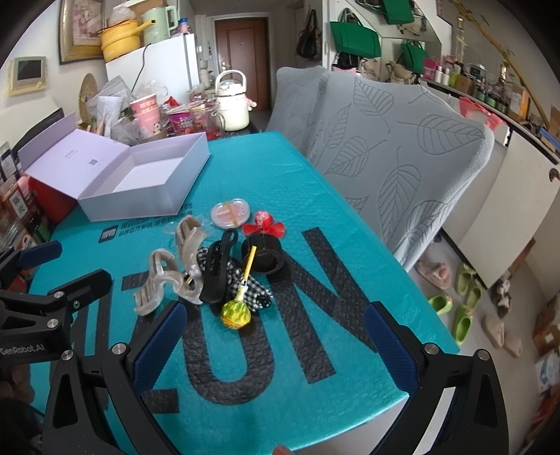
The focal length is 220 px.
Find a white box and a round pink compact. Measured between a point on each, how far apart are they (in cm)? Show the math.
White box: pixel (115, 180), depth ≈ 38.9 cm
Round pink compact: pixel (230, 214), depth ≈ 29.2 cm
Gap across the image ≈ 32.8 cm
Depth gap = 38.9 − 29.2 = 9.7 cm
Total distance = √(gap across the image² + depth gap²) = √(32.8² + 9.7²) = 34.2 cm
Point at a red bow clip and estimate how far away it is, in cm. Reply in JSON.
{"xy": [265, 225], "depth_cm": 26.0}
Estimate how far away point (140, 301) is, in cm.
19.1
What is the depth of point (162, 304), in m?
0.207
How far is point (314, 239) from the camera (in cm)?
26.5
